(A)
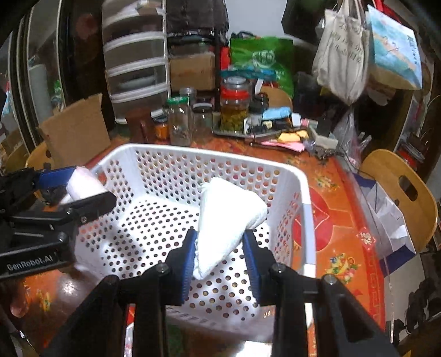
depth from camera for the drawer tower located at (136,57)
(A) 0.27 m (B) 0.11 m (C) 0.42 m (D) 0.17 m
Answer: C
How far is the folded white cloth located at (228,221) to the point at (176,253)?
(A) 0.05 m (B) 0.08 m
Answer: A
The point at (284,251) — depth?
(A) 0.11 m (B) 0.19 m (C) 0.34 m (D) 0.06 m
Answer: B
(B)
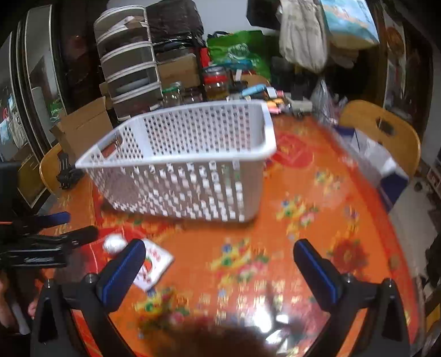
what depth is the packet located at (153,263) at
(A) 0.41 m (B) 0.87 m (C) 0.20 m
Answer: C
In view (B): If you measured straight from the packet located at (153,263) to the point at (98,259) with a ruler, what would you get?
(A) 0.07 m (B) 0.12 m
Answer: B
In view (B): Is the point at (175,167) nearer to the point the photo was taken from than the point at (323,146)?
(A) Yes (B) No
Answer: A
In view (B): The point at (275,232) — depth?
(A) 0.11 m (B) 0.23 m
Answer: B
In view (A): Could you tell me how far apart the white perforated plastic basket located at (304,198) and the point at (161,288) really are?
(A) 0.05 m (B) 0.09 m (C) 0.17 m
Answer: C
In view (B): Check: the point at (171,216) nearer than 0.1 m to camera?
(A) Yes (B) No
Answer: B
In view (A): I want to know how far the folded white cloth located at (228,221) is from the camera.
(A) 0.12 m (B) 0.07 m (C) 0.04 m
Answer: A
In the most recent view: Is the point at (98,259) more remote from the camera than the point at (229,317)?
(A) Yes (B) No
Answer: A
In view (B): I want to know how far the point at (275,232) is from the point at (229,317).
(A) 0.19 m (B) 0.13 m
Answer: B
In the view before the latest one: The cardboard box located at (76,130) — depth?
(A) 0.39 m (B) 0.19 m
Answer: A
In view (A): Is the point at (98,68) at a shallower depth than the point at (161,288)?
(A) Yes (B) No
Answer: B
